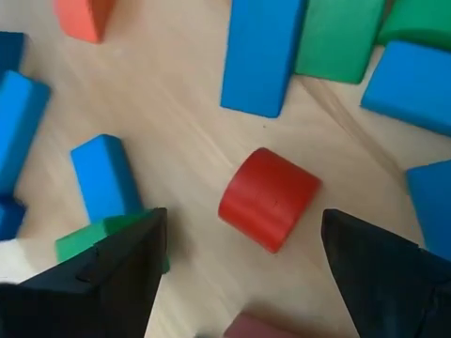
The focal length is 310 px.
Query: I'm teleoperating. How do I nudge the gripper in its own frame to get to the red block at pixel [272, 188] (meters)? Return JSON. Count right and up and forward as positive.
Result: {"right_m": 0.010, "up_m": 0.009, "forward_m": 0.012}
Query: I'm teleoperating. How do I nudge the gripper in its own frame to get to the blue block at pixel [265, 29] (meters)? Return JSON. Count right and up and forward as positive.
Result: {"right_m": 0.009, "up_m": 0.068, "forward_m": 0.043}
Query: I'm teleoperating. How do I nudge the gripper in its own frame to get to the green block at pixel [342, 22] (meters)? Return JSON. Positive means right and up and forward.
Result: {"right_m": 0.038, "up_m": 0.071, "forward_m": 0.037}
